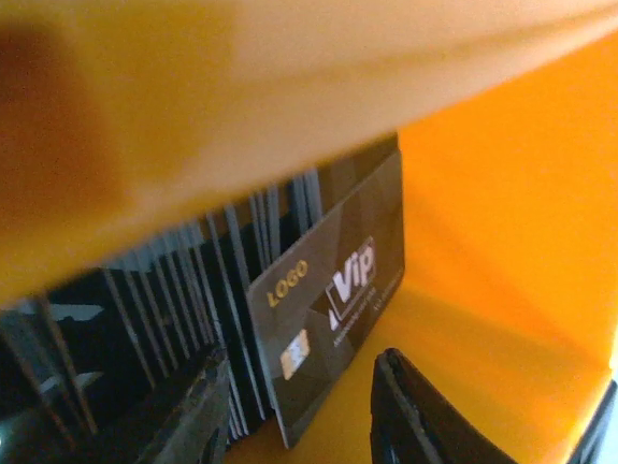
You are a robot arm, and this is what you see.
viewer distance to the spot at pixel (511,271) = 0.135 m
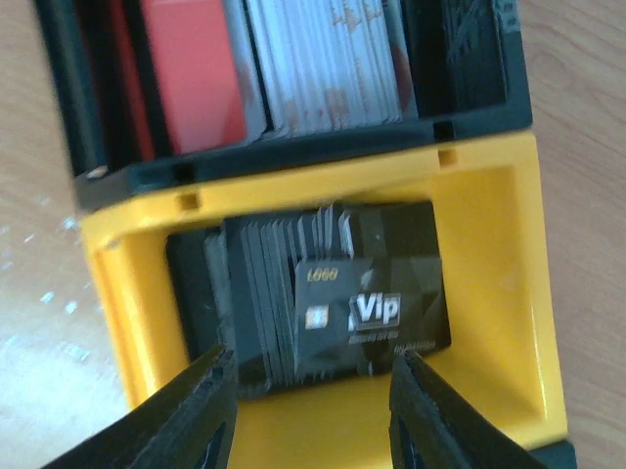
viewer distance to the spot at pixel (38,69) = 0.185 m
